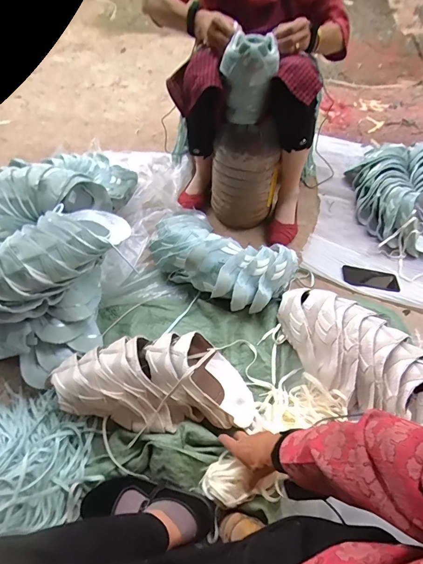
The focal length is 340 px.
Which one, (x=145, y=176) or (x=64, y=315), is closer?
(x=64, y=315)

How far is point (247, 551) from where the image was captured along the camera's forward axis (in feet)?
1.057

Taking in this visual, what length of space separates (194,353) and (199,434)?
177 mm

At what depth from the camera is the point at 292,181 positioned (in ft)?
3.490

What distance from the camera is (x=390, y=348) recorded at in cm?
65.9

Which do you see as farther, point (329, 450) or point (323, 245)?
point (323, 245)

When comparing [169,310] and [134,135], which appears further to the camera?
[134,135]

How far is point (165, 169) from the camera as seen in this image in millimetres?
1339

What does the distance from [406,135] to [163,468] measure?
6.255 feet

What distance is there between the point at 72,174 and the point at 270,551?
0.830 m

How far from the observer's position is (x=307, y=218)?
1.208 m

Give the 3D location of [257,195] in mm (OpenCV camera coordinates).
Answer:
(144, -268, 1046)

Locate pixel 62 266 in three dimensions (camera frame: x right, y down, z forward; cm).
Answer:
(-30.8, -3.2, 69.6)

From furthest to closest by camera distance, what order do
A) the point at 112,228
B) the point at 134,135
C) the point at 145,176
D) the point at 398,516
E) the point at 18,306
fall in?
the point at 134,135 > the point at 145,176 > the point at 112,228 > the point at 18,306 > the point at 398,516

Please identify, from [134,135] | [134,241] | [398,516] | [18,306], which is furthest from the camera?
[134,135]

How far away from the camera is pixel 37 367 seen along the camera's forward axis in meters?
0.761

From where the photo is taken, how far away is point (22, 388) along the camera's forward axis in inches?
30.70

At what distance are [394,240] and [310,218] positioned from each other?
11.07 inches

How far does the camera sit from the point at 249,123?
93.6cm

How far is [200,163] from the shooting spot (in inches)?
44.26

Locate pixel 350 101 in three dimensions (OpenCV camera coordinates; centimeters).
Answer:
(81.4, -106.0, 198.2)

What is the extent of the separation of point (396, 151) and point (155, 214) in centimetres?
93.2

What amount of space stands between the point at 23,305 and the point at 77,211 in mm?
284
